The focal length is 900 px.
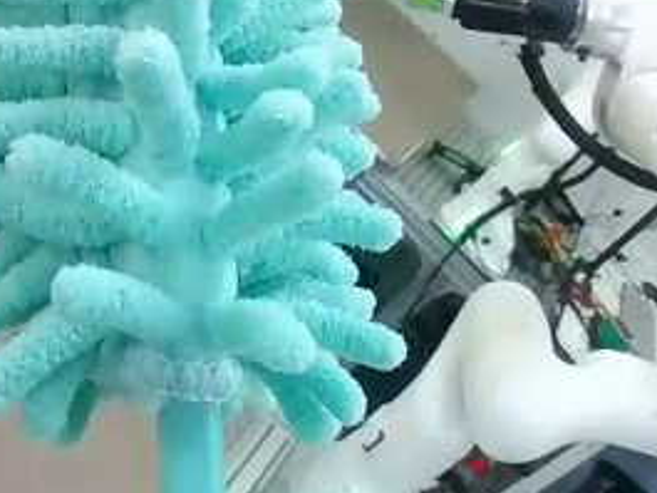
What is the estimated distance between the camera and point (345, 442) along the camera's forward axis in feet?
3.692

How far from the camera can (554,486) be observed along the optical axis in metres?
2.383

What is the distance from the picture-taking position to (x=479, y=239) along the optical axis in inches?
85.98

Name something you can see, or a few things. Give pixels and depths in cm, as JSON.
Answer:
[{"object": "fluffy teal duster", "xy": [157, 112], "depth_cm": 11.6}]

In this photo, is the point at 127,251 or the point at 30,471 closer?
the point at 127,251

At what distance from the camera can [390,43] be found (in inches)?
108.30

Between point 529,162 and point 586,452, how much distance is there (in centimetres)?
75.5

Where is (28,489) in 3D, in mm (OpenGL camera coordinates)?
(-260, -209, -731)

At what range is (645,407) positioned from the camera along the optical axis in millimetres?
1005

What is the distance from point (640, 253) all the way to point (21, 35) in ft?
10.858

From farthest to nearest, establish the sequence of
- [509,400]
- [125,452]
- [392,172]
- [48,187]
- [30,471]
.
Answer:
[392,172] > [509,400] > [125,452] > [30,471] > [48,187]

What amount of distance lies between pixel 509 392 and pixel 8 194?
897 mm

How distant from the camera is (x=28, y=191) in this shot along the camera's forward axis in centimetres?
11.5

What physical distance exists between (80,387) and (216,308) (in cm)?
2.3

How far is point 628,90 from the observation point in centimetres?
84.1

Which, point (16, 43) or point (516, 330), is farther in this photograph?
point (516, 330)

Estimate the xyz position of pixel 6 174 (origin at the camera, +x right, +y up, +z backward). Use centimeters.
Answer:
(-4.3, 1.1, -11.7)

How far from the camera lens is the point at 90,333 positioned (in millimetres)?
116
